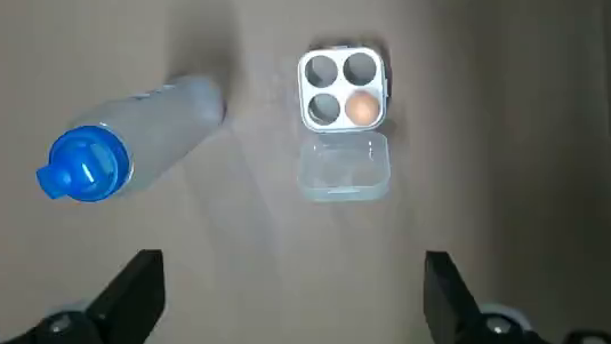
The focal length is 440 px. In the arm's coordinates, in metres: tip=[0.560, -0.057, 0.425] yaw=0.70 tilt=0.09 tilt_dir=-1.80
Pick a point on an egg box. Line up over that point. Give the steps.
Egg box: pixel (344, 88)
Going straight down, the gripper lands at: (343, 96)
Gap right in the image ~ 0.000 m
Gap up in the image ~ 0.009 m
Image right, in the arm's axes = (cos(yaw), sin(yaw)) = (cos(0.70), sin(0.70)) = (0.765, 0.644)
Image up, in the arm's axes = (-sin(yaw), cos(yaw)) = (-0.644, 0.765)
Move = gap right * image right + gap up * image up = 0.000 * (0.765, 0.644) + 0.009 * (-0.644, 0.765) = (-0.006, 0.007) m
New position = tip + move = (0.560, -0.057) + (-0.006, 0.007) = (0.554, -0.050) m
Length of the move = sqrt((-0.006)**2 + 0.007**2) = 0.009 m
Lined up before moving (within 0.02 m)? 0.009 < 0.02, so yes
